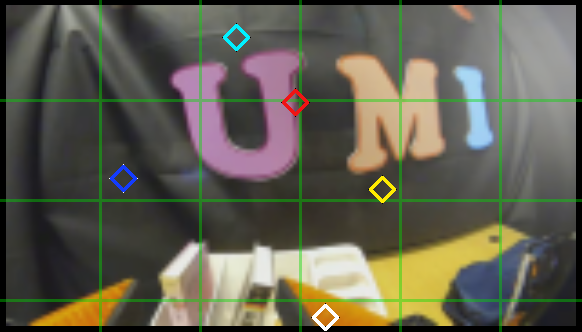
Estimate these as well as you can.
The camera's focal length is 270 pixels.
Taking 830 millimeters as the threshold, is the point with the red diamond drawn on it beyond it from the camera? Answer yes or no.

No

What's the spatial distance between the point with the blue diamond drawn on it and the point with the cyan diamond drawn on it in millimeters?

462 millimeters

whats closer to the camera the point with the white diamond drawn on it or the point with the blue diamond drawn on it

The point with the white diamond drawn on it

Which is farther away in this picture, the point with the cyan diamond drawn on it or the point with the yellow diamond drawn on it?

The point with the yellow diamond drawn on it

